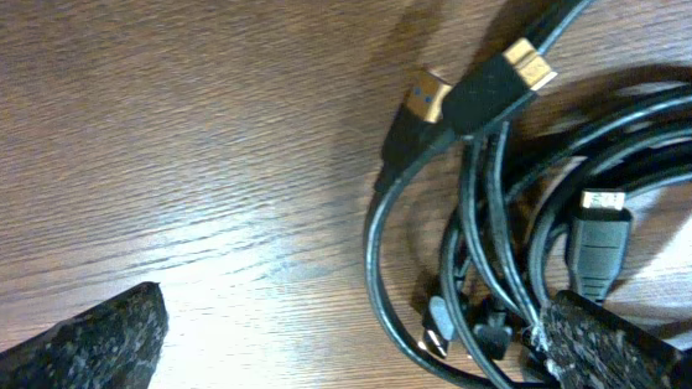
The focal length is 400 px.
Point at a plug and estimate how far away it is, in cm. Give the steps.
Location: (602, 217)
Opposite edges: (568, 238), (625, 250)
Span in the image = √((625 − 568)² + (250 − 238)²) = 58 px
Actual span ≈ 1.6 cm
Depth = focal length × actual span / span in the image = 400 × 1.6 / 58 = 11.0 cm
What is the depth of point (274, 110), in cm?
13.7
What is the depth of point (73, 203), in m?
0.162
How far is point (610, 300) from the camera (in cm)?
15.4
